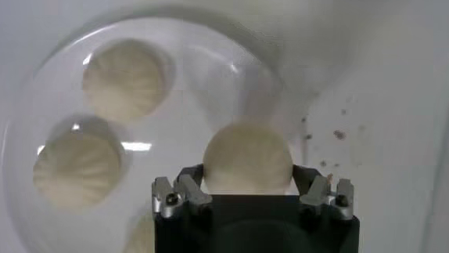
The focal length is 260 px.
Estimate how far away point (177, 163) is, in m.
0.301
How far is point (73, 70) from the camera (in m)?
0.266
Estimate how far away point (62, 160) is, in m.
0.244
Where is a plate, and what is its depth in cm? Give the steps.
Location: (225, 89)
Edge pixels: (9, 210), (237, 43)
Apparent size = √((237 − 9)² + (210 − 43)²) = 283 px
Real size ≈ 29.5 cm
Depth = focal length × real size ÷ apparent size = 260 × 29.5 ÷ 283 = 27.1 cm
